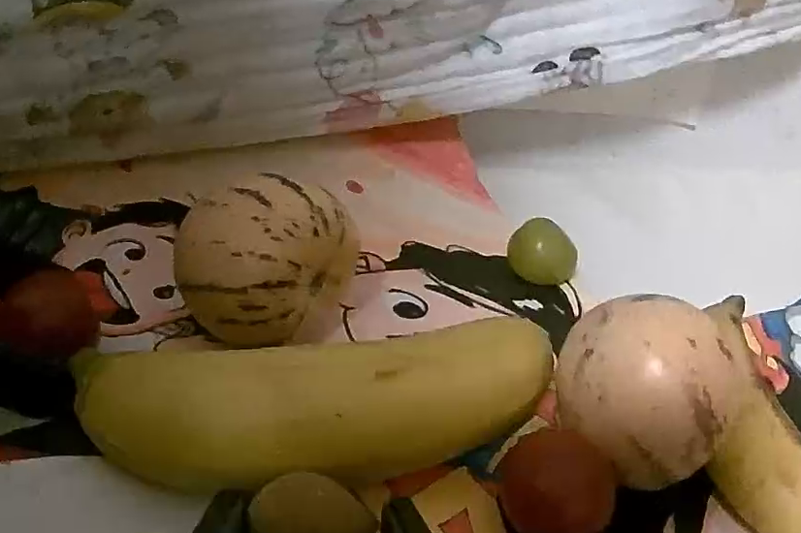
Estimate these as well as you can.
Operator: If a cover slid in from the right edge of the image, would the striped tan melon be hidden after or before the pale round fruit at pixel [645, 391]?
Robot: after
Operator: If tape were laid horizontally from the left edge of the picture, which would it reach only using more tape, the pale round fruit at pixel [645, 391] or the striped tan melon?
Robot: the pale round fruit
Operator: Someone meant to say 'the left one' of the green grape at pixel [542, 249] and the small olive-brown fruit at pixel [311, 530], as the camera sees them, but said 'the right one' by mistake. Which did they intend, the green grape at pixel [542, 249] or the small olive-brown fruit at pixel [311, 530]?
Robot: the small olive-brown fruit
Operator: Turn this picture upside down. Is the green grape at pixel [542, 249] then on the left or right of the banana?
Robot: left
